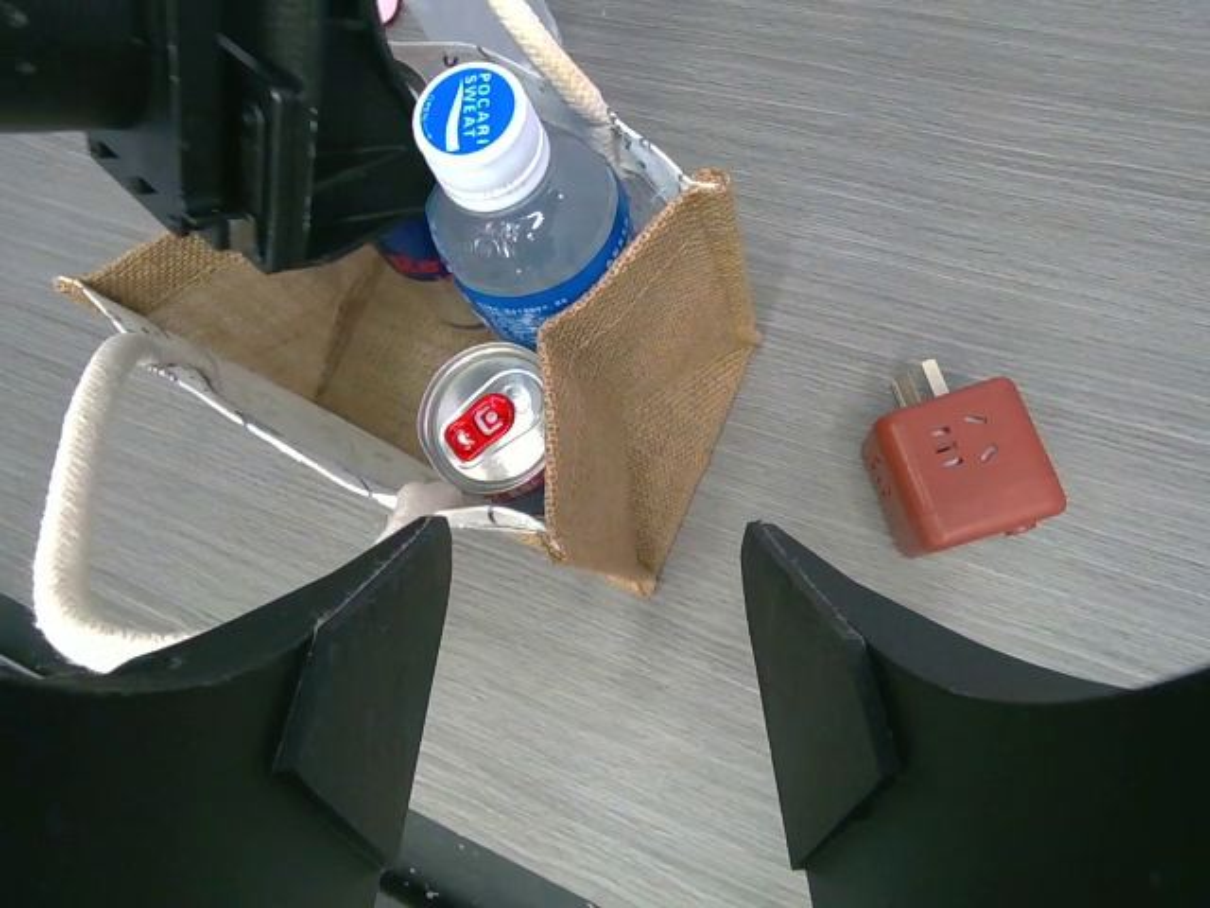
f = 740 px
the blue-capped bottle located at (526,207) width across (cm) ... 6.5
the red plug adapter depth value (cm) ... 28.1
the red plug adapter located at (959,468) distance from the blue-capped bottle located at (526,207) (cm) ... 19.1
